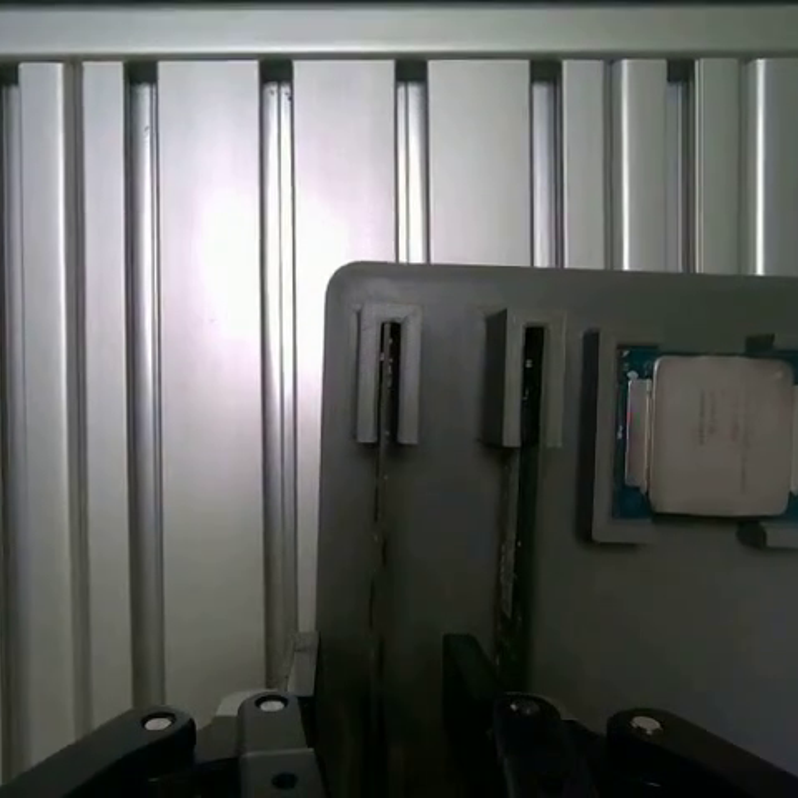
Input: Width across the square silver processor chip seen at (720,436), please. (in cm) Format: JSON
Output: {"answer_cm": 4.0}
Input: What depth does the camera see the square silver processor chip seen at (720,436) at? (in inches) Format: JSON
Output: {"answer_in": 6.7}
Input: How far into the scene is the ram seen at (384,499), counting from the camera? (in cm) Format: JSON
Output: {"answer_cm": 18.2}
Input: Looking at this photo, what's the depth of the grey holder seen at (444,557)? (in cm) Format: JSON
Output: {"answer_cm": 18.5}
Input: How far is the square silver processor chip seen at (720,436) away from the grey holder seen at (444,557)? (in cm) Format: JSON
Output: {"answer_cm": 8.0}
